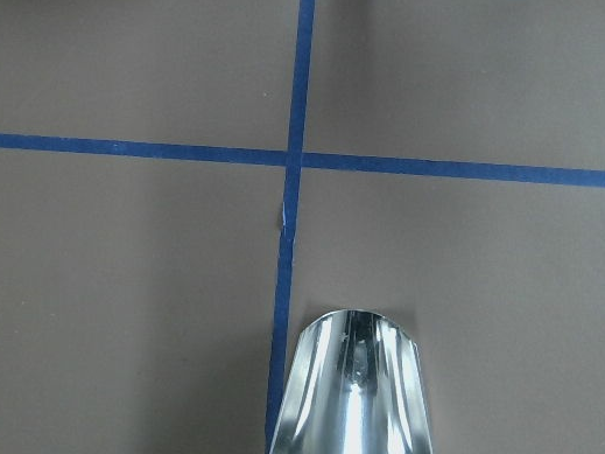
- shiny metal scoop (x, y): (353, 409)
